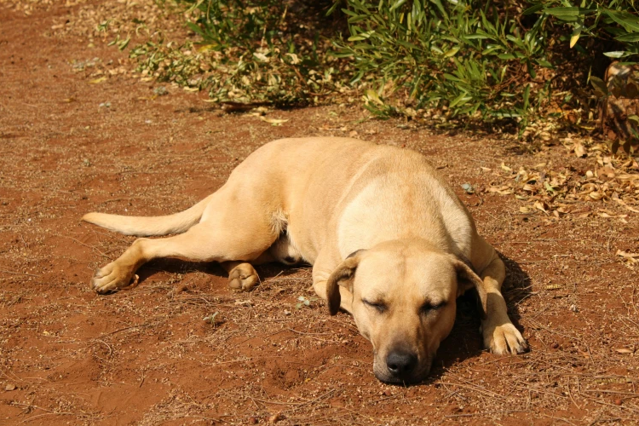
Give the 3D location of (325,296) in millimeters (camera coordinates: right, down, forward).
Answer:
(41, 540, 4407)

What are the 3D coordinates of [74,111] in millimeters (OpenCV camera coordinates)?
(-3308, -1375, 9259)

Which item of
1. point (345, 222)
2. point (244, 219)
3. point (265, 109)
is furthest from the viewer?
point (265, 109)

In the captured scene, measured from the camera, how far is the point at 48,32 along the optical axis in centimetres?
1305

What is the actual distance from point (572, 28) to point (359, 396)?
5140 mm

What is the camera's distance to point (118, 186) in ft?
22.1

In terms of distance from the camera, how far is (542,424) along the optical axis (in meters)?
3.21

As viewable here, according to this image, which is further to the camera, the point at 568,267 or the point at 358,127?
the point at 358,127

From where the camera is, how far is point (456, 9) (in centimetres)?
694

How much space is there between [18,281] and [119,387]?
1672 mm

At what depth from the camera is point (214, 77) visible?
29.9 ft

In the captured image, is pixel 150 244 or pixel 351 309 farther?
pixel 150 244

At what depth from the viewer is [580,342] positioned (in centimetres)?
385

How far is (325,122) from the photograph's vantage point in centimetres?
816

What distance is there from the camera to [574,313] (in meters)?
4.12

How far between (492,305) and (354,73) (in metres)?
4.94

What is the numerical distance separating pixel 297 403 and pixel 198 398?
55cm

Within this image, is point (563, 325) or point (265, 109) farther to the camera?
point (265, 109)

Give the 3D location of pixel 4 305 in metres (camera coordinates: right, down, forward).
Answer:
(-2.17, 0.64, 4.73)

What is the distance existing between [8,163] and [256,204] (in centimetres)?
351

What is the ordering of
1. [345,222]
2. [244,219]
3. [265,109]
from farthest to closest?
[265,109] > [244,219] > [345,222]

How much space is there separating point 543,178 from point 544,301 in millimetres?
2104

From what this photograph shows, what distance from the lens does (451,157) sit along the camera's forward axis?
270 inches
